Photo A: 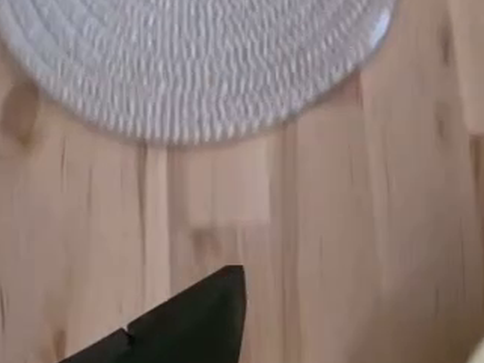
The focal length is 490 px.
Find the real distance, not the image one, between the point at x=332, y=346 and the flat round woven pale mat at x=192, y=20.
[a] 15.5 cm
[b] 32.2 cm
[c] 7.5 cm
a
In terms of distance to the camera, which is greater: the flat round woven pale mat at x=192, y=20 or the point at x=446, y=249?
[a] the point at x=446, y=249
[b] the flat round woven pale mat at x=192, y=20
b
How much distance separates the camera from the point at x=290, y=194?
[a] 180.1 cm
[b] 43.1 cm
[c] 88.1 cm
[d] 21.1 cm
d
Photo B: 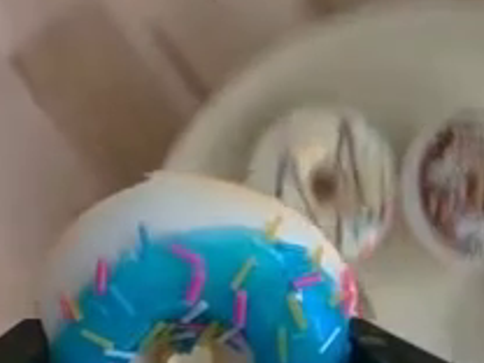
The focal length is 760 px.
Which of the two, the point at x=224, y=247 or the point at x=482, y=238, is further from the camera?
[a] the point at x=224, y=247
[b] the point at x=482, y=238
b
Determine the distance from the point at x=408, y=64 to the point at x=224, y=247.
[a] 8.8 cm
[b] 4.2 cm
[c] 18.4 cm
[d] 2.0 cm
c
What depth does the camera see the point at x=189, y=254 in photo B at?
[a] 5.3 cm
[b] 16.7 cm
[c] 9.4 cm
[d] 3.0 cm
c
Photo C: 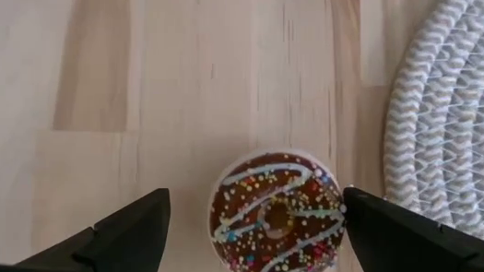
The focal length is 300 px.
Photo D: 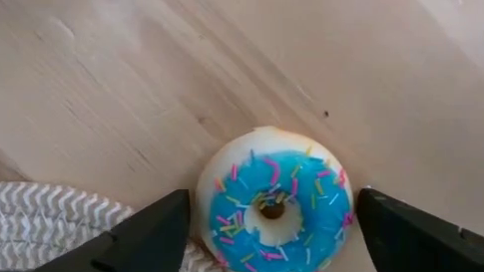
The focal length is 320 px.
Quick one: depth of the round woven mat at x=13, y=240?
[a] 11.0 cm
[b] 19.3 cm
a
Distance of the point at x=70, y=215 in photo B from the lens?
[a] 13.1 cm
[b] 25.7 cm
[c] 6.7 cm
b
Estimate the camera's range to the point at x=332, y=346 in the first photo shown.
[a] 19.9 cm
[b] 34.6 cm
a
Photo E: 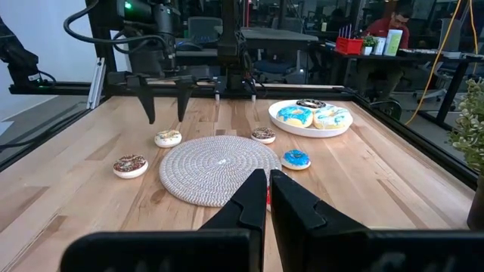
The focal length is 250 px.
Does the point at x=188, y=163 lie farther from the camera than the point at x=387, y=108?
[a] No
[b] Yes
a
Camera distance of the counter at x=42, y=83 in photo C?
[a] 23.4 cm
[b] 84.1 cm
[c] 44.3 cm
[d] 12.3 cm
d
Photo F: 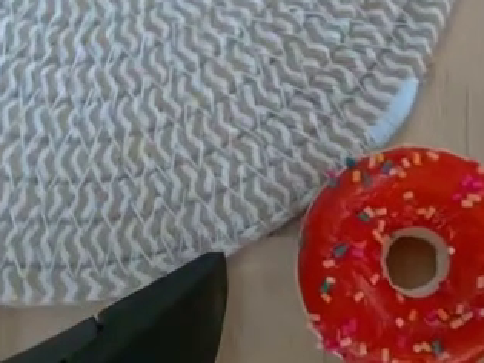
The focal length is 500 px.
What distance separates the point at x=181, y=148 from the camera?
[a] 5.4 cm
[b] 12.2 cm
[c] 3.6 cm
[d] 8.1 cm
b
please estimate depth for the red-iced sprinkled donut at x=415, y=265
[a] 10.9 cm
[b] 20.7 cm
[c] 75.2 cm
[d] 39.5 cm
a
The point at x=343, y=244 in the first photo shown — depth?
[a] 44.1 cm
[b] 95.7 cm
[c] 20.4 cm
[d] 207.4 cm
c
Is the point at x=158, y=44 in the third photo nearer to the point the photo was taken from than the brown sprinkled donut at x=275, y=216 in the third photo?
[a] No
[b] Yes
a
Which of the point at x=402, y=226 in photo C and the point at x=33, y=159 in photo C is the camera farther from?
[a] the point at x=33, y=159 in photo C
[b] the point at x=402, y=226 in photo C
a
